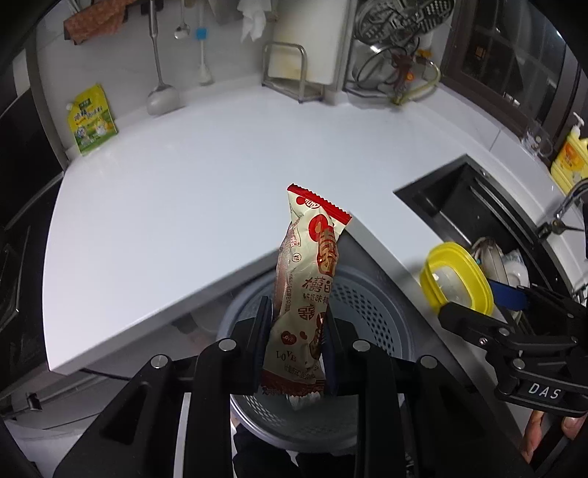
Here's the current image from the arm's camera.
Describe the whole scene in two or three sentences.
A black gripper holds a cream and red packet above a round grey perforated container in a kitchen. Behind it is a white counter with a dark sink on the right and utensils hanging along the wall. A yellow packet stands at the back left, and racks stand towards the back right.
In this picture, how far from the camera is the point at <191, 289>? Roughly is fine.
22 cm.
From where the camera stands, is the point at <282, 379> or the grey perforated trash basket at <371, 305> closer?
The point at <282, 379>.
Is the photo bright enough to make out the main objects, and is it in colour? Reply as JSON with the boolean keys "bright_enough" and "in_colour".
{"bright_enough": true, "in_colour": true}
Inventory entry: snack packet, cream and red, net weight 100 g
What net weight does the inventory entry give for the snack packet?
The entry gives a net weight of 100 g.
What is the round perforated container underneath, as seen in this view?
The packet held by the gripper
